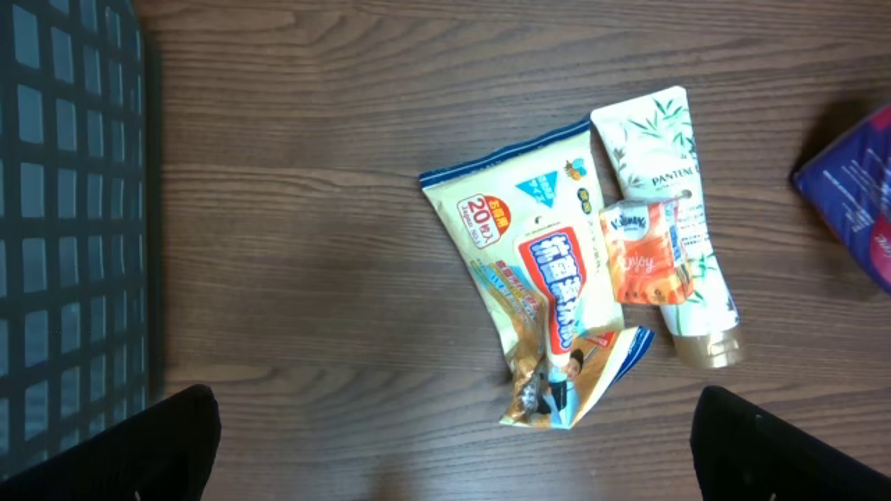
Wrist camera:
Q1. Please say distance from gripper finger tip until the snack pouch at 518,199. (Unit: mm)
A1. about 246 mm

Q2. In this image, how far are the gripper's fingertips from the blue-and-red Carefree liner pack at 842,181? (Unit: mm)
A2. about 373 mm

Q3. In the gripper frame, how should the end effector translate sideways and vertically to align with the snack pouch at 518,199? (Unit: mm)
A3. right by 52 mm, then down by 37 mm

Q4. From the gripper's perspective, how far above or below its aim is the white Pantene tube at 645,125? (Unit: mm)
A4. up by 7 mm

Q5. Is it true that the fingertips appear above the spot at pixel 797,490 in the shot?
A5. yep

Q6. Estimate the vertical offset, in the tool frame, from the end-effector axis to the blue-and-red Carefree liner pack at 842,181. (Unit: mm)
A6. down by 24 mm

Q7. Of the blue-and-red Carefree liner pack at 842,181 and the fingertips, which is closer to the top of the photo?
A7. the blue-and-red Carefree liner pack at 842,181

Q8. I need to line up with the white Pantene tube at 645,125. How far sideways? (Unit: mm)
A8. right by 151 mm

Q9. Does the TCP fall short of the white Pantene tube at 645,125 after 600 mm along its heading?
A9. nope

